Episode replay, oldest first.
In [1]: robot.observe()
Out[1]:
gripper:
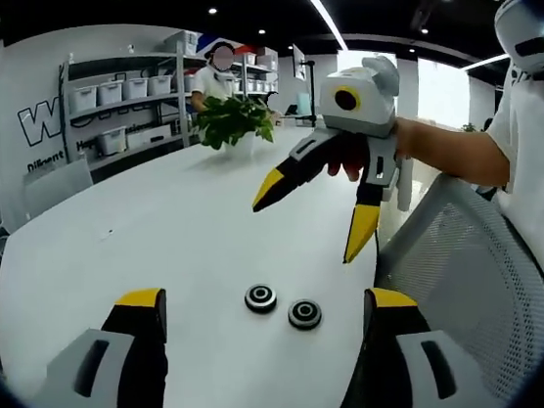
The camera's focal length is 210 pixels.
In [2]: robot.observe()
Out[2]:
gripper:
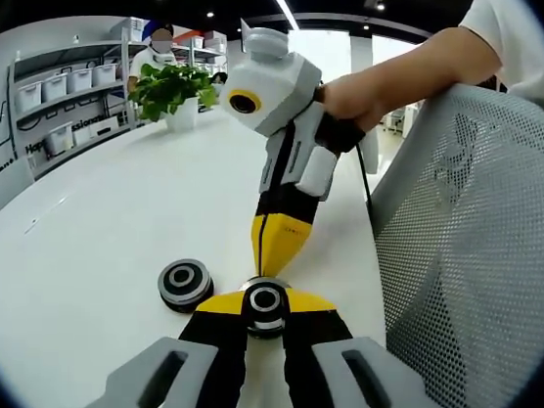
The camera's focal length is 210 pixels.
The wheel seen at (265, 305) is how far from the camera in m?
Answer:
0.12
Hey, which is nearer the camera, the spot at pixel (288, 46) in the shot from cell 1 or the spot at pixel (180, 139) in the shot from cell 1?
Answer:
spot at pixel (180, 139) in the shot from cell 1
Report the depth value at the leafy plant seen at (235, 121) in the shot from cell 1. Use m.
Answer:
0.81
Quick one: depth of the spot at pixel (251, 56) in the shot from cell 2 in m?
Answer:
0.13
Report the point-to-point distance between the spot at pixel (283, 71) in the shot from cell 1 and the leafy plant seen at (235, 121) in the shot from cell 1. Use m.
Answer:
5.48
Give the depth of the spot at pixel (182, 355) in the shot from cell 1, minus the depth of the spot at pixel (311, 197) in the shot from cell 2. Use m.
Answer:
0.05
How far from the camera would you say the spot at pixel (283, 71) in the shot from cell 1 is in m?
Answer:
5.06
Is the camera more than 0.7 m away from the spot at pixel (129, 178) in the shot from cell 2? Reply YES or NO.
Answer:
NO
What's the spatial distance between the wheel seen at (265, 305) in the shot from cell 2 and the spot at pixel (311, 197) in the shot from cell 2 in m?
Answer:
0.08
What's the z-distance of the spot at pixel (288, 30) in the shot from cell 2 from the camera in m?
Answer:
4.15
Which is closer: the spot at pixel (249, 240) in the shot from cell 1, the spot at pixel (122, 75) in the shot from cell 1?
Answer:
spot at pixel (249, 240) in the shot from cell 1
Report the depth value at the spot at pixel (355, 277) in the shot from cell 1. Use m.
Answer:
0.30
